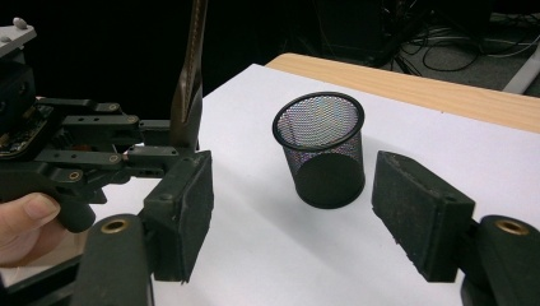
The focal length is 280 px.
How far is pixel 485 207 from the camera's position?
0.861 ft

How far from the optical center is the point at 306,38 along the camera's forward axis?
5.081 ft

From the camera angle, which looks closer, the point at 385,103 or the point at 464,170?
the point at 464,170

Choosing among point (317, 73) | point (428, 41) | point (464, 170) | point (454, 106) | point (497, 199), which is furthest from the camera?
point (428, 41)

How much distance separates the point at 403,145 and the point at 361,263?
0.161 metres

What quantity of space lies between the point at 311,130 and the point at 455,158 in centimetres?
16.4

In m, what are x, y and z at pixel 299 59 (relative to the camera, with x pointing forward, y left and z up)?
(0.624, -0.069, 0.210)

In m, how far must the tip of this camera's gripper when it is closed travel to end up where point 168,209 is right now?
0.056

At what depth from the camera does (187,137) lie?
17.1 cm

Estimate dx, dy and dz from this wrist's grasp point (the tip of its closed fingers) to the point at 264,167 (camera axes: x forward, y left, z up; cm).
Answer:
(27.0, 1.6, -1.4)

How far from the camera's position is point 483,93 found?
0.398 meters

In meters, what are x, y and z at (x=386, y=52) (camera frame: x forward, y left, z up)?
(1.560, -0.664, 0.564)

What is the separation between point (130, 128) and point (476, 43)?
1.839 m

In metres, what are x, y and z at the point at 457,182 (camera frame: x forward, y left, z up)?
(0.288, -0.197, -0.032)

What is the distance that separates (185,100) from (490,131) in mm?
349

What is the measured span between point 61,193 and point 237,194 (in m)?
0.216

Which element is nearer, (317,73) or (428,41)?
(317,73)

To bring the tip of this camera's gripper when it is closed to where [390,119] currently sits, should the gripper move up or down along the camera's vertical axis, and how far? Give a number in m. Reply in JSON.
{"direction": "up", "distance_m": 0.053}

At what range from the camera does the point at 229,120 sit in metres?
0.487

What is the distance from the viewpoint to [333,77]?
1.751 feet

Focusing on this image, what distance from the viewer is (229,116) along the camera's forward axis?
0.493 meters

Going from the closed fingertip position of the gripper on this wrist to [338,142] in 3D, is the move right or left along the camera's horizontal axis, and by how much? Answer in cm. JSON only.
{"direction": "right", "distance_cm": 5.1}

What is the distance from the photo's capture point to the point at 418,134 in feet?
1.143

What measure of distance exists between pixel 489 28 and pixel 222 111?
1.823 metres

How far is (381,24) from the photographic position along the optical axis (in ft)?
4.958

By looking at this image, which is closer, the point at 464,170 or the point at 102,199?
the point at 102,199

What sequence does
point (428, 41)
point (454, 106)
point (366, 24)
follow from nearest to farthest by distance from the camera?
point (454, 106)
point (366, 24)
point (428, 41)
